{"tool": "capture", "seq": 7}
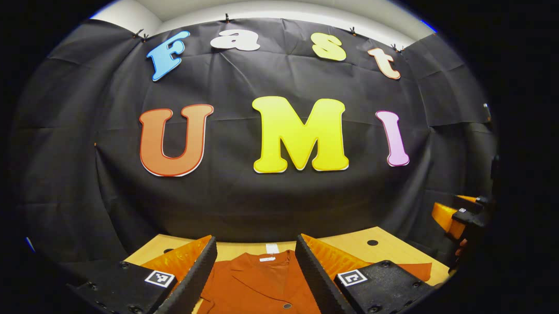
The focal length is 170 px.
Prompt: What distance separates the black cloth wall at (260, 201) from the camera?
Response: about 54 cm

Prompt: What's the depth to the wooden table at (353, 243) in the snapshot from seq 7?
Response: about 53 cm

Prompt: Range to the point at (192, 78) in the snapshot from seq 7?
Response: about 52 cm

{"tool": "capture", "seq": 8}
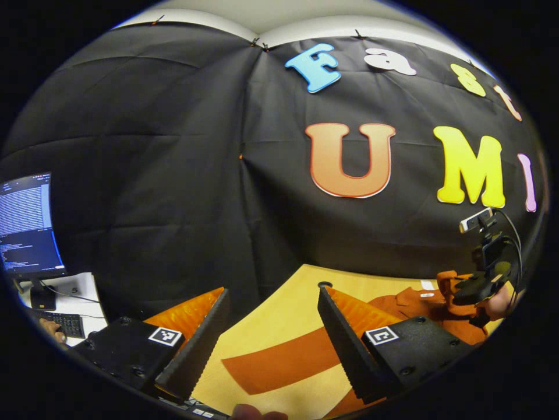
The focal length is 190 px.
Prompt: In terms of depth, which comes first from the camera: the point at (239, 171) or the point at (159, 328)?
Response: the point at (159, 328)

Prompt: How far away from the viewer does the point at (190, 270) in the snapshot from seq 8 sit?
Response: about 59 cm

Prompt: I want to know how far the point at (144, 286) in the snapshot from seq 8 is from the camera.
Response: about 48 cm

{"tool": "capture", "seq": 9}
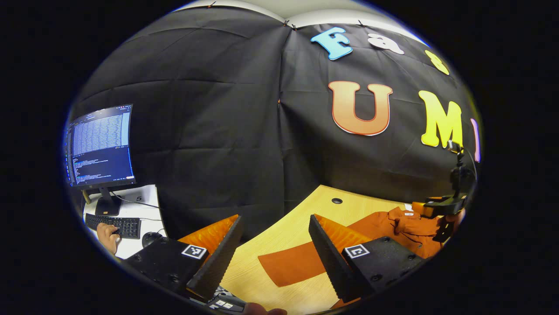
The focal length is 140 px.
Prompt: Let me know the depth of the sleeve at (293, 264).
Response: about 25 cm

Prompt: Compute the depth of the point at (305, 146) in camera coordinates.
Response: about 69 cm

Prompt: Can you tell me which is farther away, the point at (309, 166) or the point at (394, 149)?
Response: the point at (309, 166)

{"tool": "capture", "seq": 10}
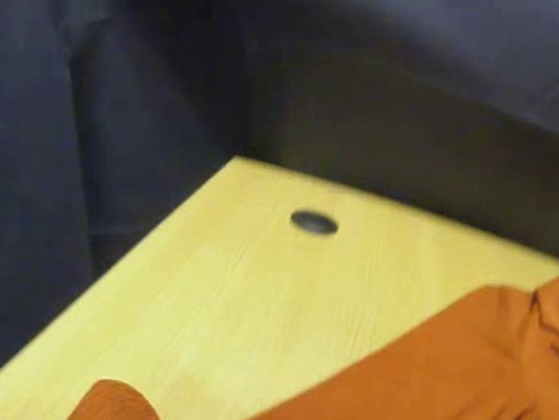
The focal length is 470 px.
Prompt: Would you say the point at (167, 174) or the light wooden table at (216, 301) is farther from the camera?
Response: the point at (167, 174)

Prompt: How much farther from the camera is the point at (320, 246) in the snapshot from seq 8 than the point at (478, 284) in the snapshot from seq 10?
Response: 22 cm

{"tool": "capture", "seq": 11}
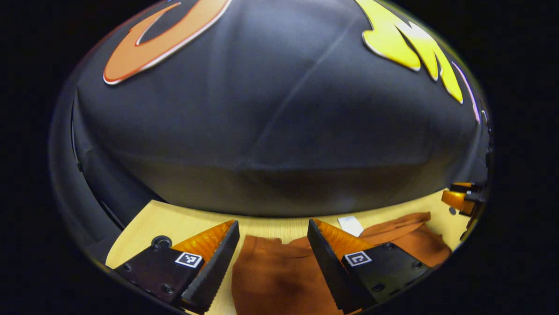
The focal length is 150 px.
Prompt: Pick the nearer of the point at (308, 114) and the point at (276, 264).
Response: the point at (308, 114)

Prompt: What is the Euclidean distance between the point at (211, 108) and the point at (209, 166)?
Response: about 9 cm

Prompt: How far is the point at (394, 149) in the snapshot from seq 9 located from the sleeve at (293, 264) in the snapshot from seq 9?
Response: about 60 cm

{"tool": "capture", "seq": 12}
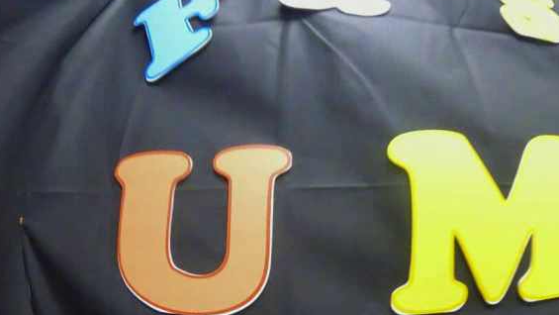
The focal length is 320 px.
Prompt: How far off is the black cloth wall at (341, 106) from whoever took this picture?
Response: about 50 cm

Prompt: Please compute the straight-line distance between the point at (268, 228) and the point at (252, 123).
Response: about 20 cm

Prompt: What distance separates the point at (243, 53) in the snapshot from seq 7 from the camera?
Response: about 56 cm

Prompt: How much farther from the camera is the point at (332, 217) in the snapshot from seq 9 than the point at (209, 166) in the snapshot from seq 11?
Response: 24 cm

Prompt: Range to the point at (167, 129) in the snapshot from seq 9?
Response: about 43 cm

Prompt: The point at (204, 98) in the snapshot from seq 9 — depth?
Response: about 48 cm

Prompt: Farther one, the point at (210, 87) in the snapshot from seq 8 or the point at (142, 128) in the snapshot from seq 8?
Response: the point at (210, 87) in the snapshot from seq 8

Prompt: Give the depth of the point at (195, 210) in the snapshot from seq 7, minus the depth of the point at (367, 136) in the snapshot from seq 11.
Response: 34 cm

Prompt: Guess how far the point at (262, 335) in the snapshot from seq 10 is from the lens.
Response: about 31 cm

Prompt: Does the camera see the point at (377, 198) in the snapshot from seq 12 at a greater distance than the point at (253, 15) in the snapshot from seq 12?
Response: no

